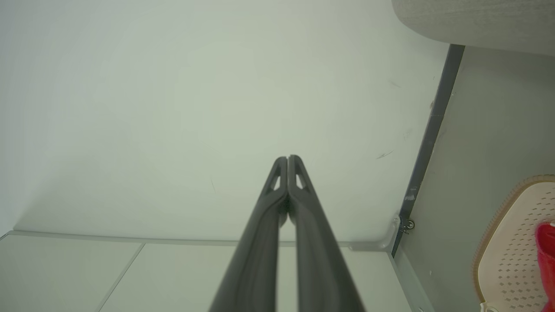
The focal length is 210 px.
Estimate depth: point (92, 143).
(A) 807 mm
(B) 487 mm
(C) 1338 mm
A

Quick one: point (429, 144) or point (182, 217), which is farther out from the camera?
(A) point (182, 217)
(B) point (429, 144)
A

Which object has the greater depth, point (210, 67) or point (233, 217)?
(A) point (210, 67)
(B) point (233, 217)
B

